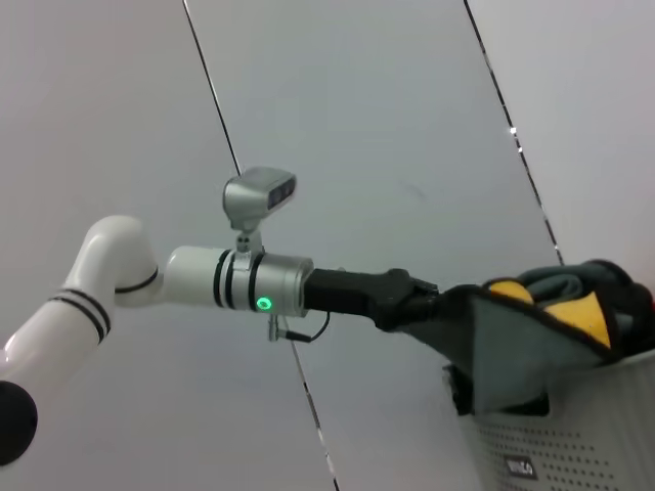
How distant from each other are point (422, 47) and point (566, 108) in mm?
224

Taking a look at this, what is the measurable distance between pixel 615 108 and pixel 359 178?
31.3 centimetres

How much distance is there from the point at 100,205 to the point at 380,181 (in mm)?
353

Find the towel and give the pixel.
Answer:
(512, 343)

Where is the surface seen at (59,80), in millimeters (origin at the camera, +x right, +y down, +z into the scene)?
(-335, -204, 764)

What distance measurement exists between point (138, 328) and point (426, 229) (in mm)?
387

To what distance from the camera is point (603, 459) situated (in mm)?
472

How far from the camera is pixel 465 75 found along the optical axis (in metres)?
0.86

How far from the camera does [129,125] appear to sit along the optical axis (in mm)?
774

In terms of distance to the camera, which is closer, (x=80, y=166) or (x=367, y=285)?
(x=367, y=285)

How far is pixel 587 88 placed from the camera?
0.69 meters

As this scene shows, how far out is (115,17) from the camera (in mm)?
784

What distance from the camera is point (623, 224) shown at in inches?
28.04

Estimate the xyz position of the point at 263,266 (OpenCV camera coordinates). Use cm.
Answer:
(-6.2, 1.7, 54.4)

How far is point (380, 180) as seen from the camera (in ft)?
2.71

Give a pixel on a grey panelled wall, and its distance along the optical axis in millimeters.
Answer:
[358,123], 830 millimeters

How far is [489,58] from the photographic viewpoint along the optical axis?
85.5 centimetres

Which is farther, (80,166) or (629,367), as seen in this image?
(80,166)

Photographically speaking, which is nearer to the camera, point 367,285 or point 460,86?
point 367,285
